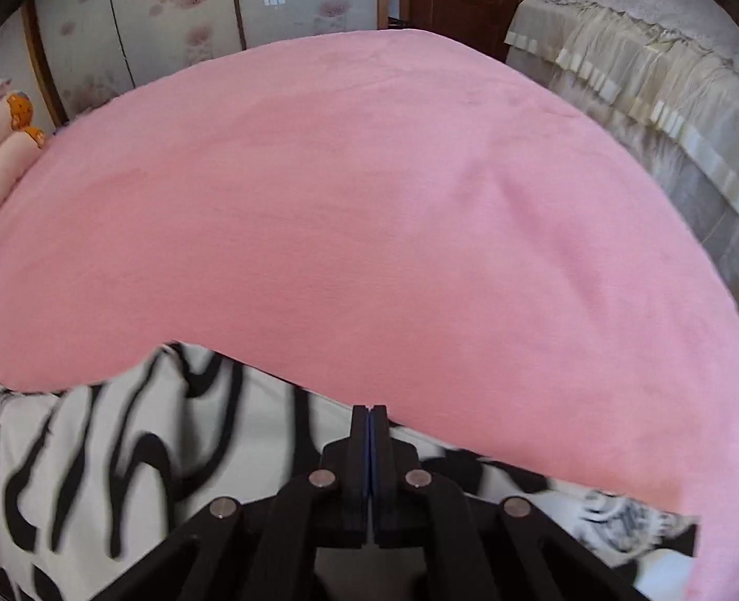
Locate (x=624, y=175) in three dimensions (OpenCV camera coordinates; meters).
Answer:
(0.245, -0.129, 0.221)

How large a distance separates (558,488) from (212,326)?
0.17 meters

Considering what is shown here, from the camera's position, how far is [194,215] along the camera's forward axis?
0.21 meters

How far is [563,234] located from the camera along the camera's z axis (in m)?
0.17

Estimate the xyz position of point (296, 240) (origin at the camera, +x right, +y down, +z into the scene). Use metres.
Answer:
(-0.041, -0.035, 0.179)

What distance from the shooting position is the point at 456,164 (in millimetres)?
219

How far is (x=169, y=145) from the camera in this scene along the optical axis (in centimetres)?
32.1

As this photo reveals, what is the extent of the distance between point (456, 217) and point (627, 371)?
12.9 cm

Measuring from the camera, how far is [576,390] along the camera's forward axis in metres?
0.12

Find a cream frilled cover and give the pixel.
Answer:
(681, 102)

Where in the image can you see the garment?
(107, 441)

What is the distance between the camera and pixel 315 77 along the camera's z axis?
0.41 meters

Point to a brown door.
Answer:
(463, 3)

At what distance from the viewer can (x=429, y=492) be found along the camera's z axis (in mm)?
69

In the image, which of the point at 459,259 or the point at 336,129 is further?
the point at 336,129

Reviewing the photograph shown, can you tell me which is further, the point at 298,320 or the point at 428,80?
the point at 428,80

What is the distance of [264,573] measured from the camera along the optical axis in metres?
0.04

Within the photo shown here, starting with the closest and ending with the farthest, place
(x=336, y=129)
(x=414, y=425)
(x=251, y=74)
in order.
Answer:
(x=414, y=425) → (x=336, y=129) → (x=251, y=74)

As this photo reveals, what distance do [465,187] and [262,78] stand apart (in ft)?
1.56

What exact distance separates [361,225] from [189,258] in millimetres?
111
